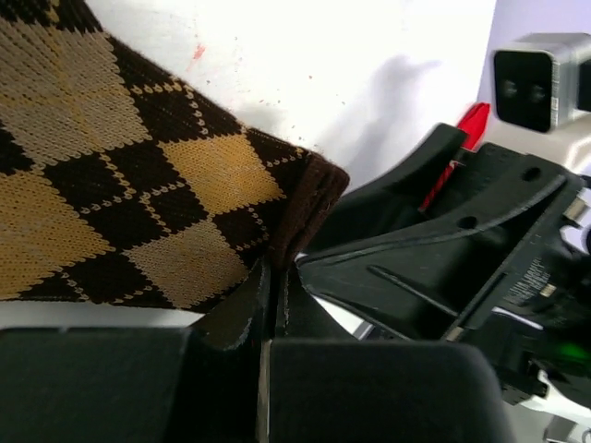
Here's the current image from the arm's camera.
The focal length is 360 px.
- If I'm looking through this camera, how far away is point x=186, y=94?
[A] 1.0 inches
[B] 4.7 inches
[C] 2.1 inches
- B
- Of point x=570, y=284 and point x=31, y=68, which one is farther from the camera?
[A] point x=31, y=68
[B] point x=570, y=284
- B
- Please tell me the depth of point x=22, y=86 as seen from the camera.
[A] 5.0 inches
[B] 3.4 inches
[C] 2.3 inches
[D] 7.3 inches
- B
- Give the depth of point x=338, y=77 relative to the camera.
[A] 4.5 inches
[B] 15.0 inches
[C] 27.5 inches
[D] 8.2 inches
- D
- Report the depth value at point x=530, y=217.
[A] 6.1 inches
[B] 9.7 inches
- A
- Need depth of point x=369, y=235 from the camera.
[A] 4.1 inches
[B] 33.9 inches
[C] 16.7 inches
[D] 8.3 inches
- D
